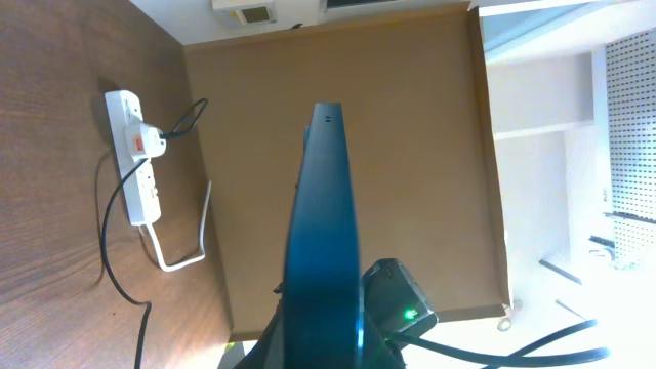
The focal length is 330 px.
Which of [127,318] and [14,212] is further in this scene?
[127,318]

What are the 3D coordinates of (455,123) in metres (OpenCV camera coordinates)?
(0.338, -0.164, 0.884)

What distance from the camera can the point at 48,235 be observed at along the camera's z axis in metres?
0.348

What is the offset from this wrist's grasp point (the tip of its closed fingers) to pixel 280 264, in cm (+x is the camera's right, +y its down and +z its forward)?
(-13.5, 19.1, 84.1)

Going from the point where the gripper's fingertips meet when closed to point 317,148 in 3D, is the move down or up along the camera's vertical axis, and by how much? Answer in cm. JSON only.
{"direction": "up", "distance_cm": 4.5}

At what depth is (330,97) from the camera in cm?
89.0

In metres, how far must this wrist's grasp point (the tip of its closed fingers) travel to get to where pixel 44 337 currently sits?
0.380

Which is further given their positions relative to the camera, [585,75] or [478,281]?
[585,75]

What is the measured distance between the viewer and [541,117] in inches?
77.49

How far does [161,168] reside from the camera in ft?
2.092

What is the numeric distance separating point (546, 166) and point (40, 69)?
96.67 inches

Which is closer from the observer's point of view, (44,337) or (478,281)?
(44,337)

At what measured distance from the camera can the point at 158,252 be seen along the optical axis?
0.550 metres

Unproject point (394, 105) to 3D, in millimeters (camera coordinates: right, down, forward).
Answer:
(174, -213, 885)

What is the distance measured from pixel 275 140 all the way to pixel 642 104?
1789mm

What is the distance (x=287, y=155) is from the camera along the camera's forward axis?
35.68 inches

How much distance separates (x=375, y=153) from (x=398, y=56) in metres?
0.260

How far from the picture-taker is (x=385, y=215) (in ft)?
2.972

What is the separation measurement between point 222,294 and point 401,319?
731mm

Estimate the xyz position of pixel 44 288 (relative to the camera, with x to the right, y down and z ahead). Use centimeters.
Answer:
(-28.8, 10.5, 33.4)

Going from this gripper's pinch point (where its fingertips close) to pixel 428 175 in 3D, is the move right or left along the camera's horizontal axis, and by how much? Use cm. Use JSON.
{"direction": "right", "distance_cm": 27.1}

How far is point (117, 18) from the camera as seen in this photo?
1.822 ft

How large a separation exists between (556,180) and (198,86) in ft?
7.226

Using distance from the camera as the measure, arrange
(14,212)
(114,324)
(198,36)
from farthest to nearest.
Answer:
1. (198,36)
2. (114,324)
3. (14,212)

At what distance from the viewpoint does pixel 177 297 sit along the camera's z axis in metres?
0.629

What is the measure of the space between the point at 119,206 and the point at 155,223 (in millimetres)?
106

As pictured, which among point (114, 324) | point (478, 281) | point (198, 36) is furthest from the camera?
point (478, 281)
